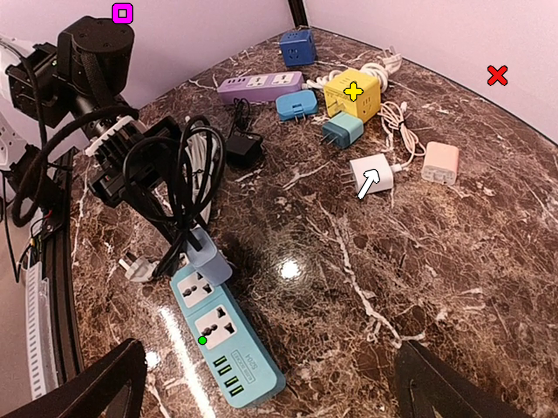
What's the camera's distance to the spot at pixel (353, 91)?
Looks like 0.365 metres.

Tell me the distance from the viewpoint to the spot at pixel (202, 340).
Approximately 0.254 metres.

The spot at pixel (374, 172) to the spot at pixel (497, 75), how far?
Close to 0.308 metres.

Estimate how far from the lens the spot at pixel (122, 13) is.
0.525 metres.

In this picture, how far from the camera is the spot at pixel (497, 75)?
Approximately 0.353 metres.

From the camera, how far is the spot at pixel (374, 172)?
Its depth is about 0.319 metres.

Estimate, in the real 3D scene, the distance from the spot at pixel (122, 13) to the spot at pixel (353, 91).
Just about 0.561 metres.

